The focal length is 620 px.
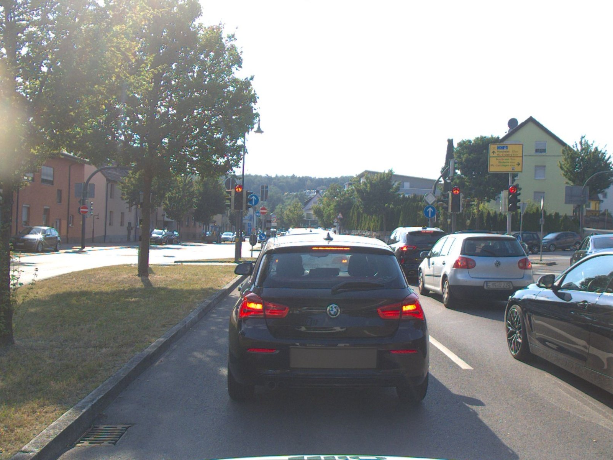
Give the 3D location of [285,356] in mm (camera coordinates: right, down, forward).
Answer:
(-168, 959, 4931)

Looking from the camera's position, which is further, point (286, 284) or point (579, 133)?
point (579, 133)

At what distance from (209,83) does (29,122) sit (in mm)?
9098

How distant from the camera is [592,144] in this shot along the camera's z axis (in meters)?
59.4

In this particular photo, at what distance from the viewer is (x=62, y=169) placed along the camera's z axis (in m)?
50.9

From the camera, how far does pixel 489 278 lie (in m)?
11.9

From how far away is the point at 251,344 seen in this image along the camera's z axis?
16.0 feet

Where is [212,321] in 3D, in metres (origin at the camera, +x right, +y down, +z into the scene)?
(-1.57, 1.44, 10.33)

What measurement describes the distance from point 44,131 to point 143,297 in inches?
236

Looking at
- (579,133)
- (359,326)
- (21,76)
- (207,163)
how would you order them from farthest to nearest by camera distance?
(579,133)
(207,163)
(21,76)
(359,326)

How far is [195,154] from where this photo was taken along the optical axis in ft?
54.0

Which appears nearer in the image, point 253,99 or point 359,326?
point 359,326

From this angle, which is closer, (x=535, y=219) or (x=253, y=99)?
(x=253, y=99)

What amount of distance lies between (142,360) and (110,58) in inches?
119

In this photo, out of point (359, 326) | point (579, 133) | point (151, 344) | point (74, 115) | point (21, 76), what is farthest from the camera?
point (579, 133)

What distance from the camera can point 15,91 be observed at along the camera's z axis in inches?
271

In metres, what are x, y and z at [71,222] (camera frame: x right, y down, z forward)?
(-20.45, -0.60, 53.67)

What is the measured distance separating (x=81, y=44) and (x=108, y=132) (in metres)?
10.5

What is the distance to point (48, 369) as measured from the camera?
600cm

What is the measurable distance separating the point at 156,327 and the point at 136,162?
8085 mm

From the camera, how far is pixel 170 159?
15602 mm

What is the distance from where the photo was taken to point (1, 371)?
5.85m

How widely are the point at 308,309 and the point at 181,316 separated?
545cm
